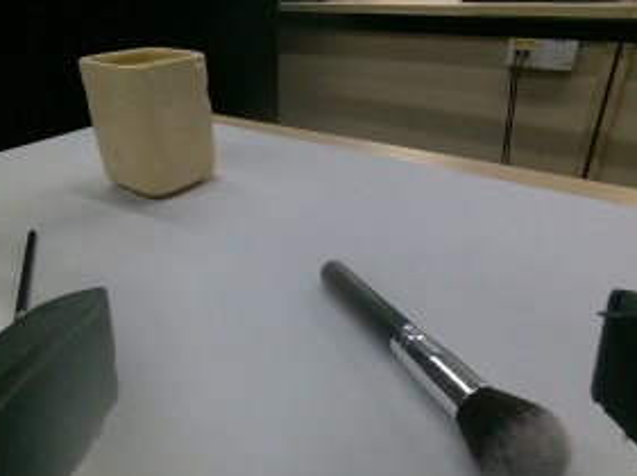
Query: Would you mind estimating how wide the cream square cup is?
Result: 9.7 cm.
